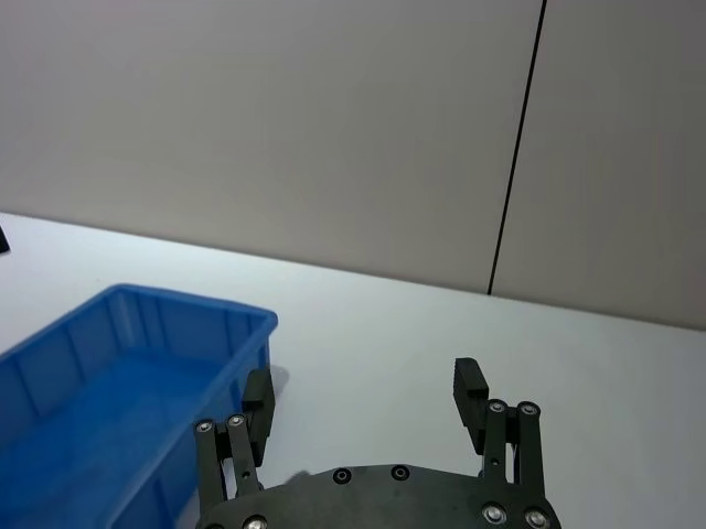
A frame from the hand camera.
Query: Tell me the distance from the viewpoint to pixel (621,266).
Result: 50.6 centimetres
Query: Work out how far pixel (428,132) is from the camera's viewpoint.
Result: 51.4 centimetres
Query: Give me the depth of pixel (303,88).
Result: 53.6 centimetres
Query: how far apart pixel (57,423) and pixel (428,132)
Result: 46.8 centimetres
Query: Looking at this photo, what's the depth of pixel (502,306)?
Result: 54.6 centimetres
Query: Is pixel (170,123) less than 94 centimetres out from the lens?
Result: yes
